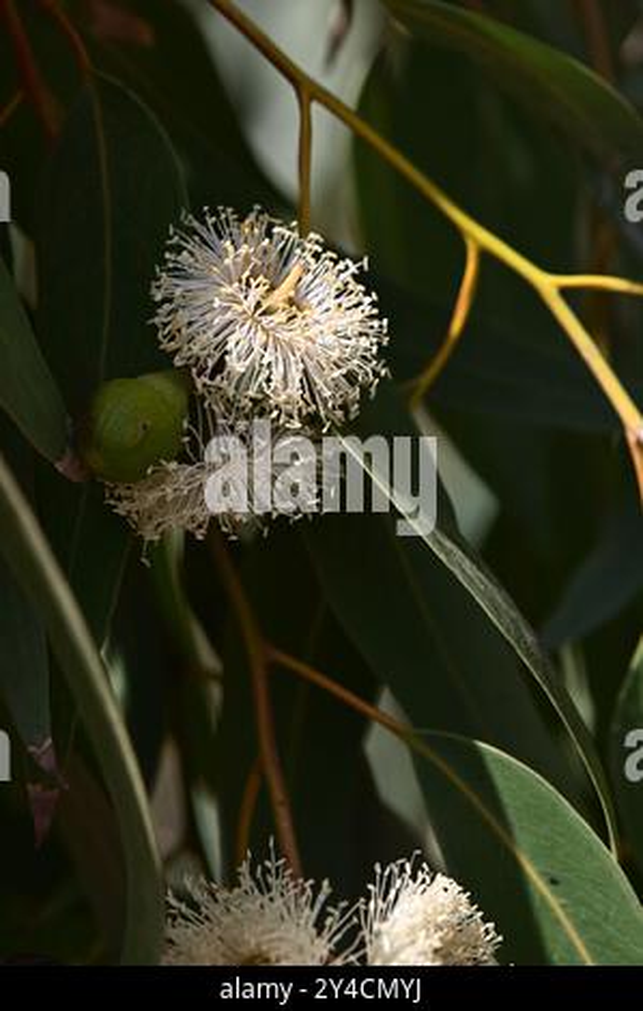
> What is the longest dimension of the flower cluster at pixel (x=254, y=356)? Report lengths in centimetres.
Maybe 4.2 centimetres.
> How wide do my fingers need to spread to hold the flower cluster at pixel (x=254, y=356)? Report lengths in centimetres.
The flower cluster at pixel (x=254, y=356): about 2.9 centimetres.
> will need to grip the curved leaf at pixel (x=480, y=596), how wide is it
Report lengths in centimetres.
It measures about 2.0 centimetres.
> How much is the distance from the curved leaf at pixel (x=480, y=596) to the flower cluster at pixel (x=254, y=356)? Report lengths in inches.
They're about 1.7 inches apart.
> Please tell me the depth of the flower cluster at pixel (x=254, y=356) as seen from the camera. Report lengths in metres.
0.453 metres from the camera.
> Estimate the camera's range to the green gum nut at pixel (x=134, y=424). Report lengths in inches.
That's 17.4 inches.
